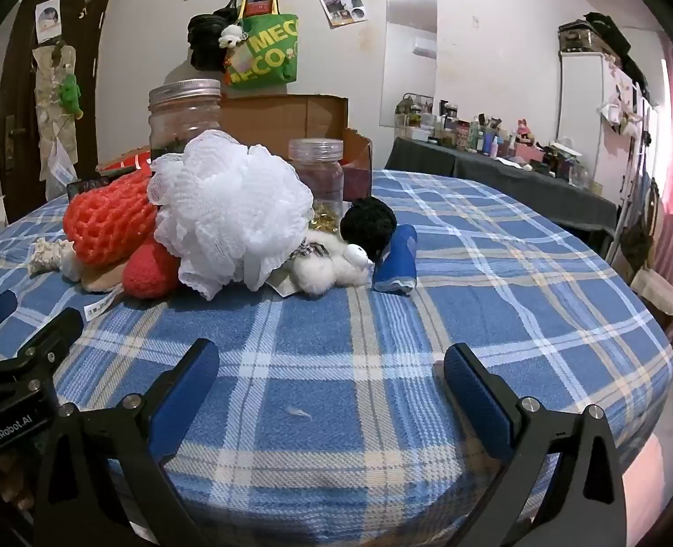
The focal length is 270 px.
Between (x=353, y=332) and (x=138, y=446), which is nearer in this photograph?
(x=138, y=446)

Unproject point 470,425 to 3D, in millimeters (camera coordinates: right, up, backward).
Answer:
(51, -57, -82)

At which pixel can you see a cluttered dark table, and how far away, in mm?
[501, 170], 763 mm

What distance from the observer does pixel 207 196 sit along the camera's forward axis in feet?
0.356

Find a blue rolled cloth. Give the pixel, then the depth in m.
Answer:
(397,261), 0.165 m

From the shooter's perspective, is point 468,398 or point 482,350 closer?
point 468,398

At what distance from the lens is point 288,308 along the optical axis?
0.460 feet

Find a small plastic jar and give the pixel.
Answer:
(317, 174)

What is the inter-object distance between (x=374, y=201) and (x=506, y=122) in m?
1.721

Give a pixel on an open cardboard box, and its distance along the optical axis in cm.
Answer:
[288, 116], 45.7 cm

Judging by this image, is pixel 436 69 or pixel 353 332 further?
pixel 436 69

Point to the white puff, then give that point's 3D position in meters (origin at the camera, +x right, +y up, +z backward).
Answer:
(230, 214), at (-0.046, 0.026, -0.112)

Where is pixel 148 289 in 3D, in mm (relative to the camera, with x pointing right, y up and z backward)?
(-100, -9, -122)

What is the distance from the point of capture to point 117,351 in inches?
3.82

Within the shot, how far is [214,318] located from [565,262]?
294mm

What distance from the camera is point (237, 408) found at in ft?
0.283

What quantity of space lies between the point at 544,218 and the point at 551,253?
0.127 m

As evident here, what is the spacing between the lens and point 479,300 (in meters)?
0.154

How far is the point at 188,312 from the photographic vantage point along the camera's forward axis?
0.425ft

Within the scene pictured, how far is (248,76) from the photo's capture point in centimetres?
94.7

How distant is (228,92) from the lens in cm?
109.4

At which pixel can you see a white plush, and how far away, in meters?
[332, 265], 0.154 meters

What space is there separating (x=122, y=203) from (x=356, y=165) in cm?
22.3
